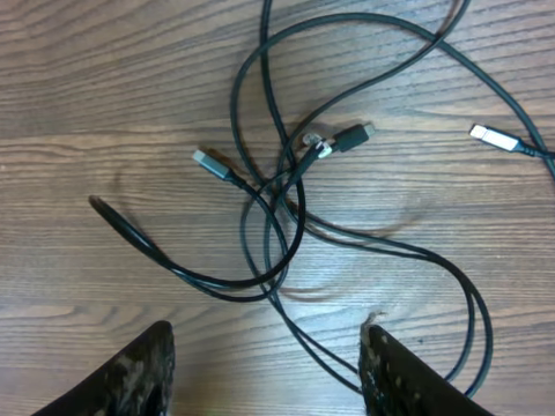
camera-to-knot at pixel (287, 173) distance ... 11.1 inches
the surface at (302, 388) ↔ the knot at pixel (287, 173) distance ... 8.6 inches
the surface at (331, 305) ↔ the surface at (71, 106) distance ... 10.3 inches
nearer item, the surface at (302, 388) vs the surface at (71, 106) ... the surface at (71, 106)
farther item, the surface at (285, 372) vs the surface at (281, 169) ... the surface at (285, 372)
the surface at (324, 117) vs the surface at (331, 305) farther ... the surface at (331, 305)
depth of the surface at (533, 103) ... 9.8 inches
